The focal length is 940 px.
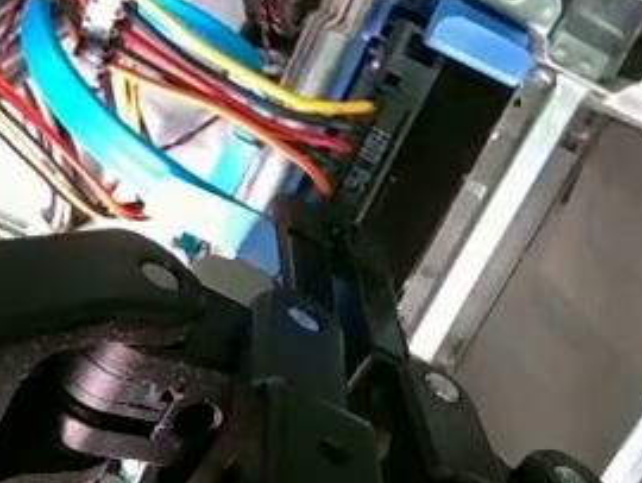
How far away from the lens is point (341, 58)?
0.167 m

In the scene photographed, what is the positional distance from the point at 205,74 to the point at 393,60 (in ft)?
0.104

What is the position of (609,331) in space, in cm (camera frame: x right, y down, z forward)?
(7.3, 2.3, 24.2)

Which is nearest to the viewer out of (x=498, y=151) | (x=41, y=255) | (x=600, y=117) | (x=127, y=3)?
(x=41, y=255)

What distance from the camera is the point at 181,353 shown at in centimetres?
11.0

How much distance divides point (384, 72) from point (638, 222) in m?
0.114

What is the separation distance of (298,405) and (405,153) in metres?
0.077

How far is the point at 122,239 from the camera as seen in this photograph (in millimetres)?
117

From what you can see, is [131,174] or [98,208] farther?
[98,208]

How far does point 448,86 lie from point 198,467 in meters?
0.085

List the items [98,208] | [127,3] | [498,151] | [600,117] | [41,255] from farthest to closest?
[600,117], [98,208], [498,151], [127,3], [41,255]

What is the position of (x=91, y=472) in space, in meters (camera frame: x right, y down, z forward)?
(-0.027, 0.027, 0.107)

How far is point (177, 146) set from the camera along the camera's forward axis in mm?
307

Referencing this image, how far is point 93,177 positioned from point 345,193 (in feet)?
0.345

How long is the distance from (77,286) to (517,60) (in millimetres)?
84

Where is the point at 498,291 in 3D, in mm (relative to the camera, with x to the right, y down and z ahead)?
(61, 18, 334)

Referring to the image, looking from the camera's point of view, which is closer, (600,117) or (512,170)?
(512,170)

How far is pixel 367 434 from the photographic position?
100 mm

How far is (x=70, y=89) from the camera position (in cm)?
15.2

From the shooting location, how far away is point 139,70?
6.22 inches

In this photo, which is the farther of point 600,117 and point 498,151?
point 600,117

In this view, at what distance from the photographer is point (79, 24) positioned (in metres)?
0.153

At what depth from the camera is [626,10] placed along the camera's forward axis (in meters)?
0.164
